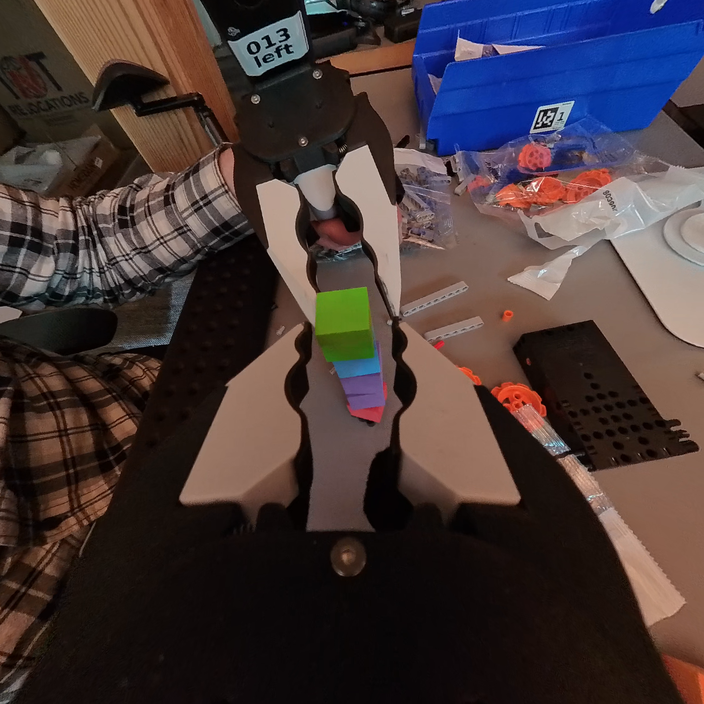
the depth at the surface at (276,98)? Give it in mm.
Roughly 177 mm from the viewpoint.
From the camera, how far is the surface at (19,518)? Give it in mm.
Roughly 211 mm from the viewpoint.
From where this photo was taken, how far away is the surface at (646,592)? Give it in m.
I'd say 0.167 m.
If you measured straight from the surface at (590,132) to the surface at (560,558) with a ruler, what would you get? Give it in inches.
approx 19.3 in
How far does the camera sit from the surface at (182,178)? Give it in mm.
I'd say 287 mm.
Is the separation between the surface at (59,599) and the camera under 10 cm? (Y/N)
N
